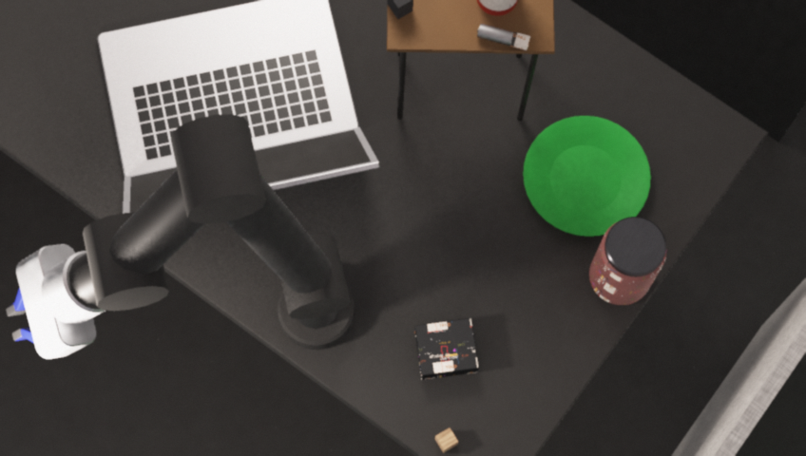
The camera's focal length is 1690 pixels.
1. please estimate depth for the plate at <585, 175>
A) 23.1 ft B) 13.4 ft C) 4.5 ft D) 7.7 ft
D) 7.7 ft
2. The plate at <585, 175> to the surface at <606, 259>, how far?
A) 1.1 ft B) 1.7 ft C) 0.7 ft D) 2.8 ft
C) 0.7 ft
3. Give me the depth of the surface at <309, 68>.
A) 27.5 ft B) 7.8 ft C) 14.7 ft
B) 7.8 ft
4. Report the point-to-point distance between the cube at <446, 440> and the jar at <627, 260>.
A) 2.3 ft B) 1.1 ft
B) 1.1 ft
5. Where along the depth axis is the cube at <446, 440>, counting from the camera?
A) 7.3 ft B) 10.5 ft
A) 7.3 ft
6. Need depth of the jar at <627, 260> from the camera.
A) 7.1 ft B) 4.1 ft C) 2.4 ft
A) 7.1 ft
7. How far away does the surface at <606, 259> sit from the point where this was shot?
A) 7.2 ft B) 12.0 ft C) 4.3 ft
A) 7.2 ft
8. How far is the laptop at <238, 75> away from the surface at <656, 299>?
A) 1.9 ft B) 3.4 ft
B) 3.4 ft
